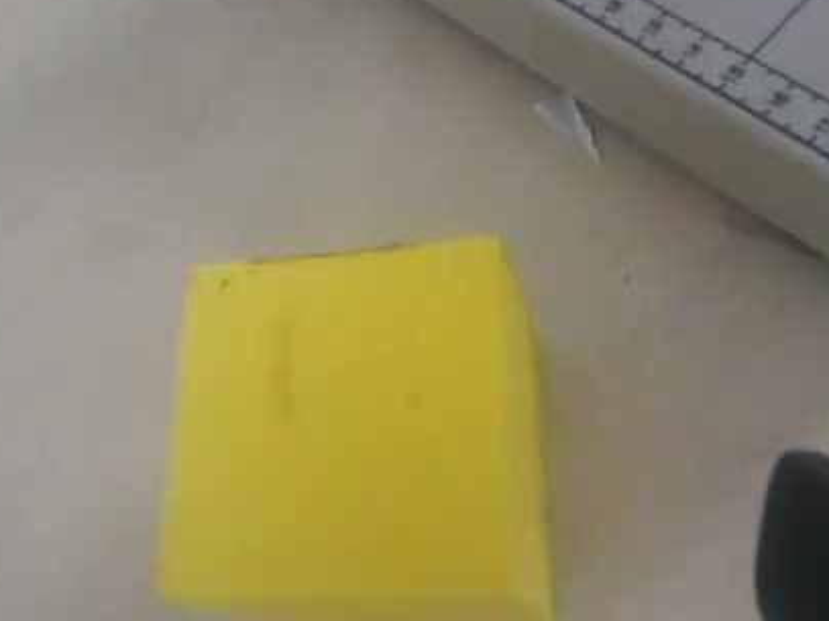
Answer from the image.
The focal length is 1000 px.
Only counting the approach direction, the yellow cube seen at (351, 432) is forward of the fingertip plane by 4.7 cm.
